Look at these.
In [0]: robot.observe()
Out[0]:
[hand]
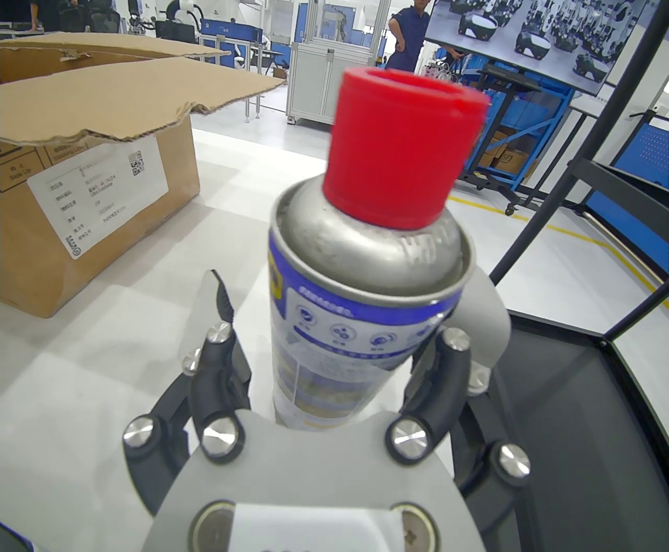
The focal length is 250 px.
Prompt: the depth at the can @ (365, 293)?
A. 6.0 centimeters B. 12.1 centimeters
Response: A

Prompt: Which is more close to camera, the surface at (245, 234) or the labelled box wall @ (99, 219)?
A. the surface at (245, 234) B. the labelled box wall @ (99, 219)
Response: B

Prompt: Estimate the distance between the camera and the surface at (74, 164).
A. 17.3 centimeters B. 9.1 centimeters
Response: A

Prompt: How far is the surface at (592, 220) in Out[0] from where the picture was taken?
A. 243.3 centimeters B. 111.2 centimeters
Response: A

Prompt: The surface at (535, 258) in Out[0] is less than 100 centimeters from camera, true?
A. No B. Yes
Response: A

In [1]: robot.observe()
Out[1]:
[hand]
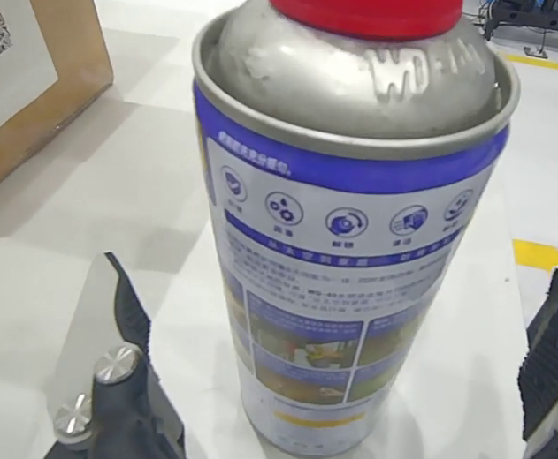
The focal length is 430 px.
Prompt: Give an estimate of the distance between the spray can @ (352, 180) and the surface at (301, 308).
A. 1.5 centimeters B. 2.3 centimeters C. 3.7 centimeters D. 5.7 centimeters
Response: C

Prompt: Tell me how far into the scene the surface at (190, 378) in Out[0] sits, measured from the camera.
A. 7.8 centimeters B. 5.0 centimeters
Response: A

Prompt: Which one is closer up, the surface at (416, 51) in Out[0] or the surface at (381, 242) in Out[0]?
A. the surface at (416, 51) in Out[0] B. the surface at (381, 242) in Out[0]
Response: B

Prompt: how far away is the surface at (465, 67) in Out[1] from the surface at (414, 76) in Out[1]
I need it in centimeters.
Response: 1.1 centimeters.

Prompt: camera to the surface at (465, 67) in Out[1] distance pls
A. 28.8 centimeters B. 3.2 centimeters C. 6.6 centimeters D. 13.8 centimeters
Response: C

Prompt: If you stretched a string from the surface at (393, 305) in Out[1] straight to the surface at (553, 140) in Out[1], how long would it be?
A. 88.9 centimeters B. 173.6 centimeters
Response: B

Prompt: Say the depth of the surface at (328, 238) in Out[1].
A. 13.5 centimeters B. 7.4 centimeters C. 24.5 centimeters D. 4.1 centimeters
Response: B

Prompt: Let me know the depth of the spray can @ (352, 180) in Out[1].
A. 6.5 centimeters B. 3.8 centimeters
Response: A

